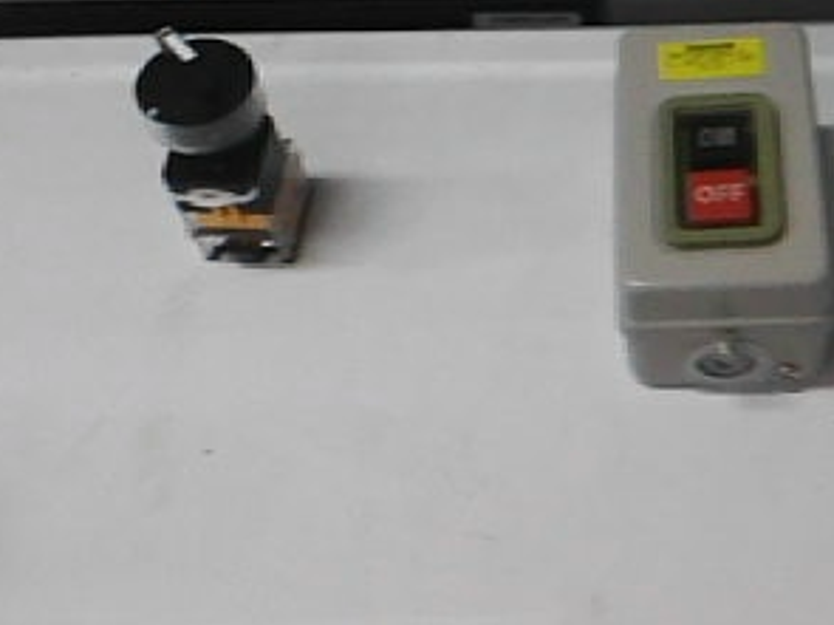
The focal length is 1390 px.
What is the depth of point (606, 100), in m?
0.47
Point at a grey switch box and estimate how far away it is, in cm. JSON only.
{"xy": [730, 298], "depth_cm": 36.6}
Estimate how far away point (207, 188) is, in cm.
40.2
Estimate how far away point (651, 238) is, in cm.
37.1
